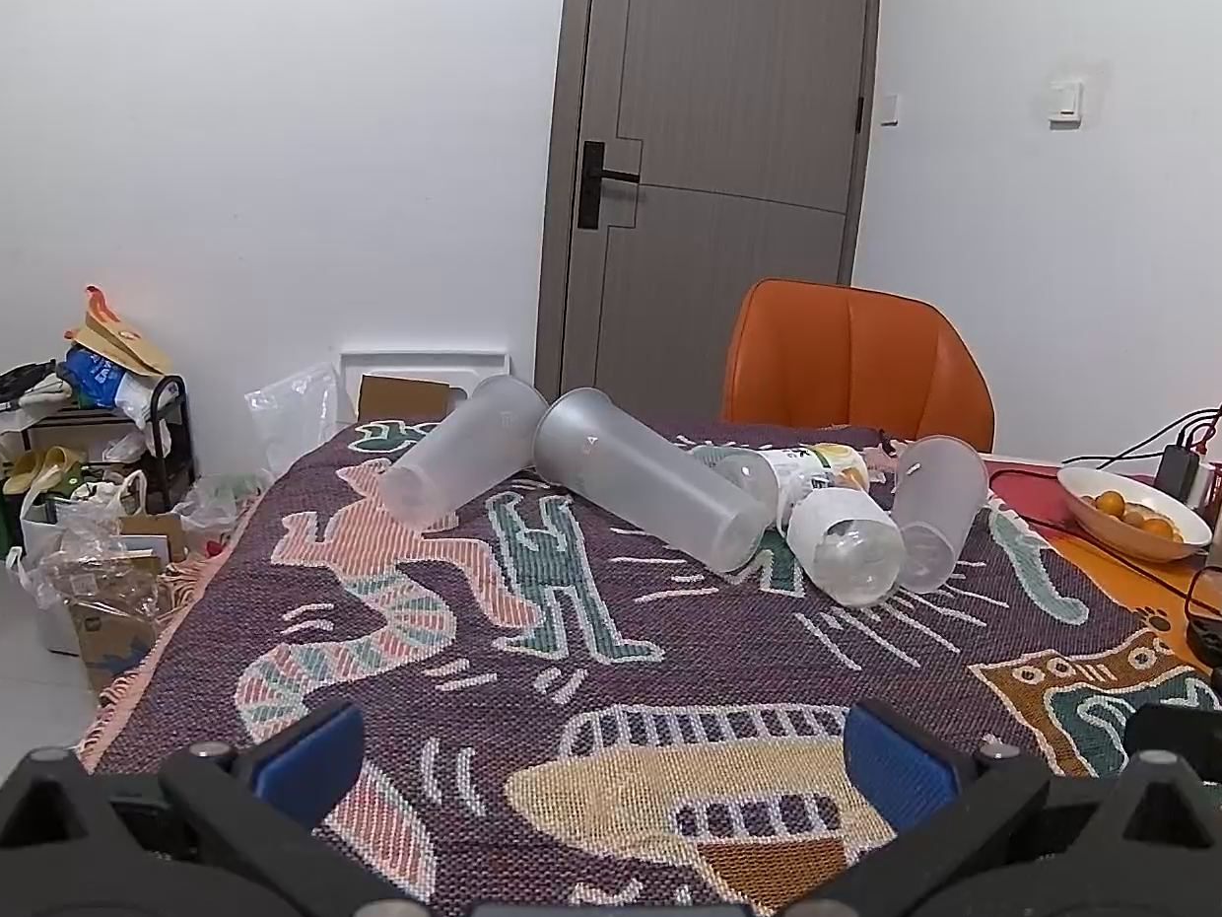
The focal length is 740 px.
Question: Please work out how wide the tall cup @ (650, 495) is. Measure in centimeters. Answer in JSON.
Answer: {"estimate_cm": 6.5}

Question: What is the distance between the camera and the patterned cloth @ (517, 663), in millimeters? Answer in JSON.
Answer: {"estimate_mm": 382}

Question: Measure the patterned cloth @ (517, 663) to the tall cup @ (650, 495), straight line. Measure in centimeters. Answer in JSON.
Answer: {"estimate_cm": 17.6}

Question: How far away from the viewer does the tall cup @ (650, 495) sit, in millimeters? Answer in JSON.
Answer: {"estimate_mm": 509}

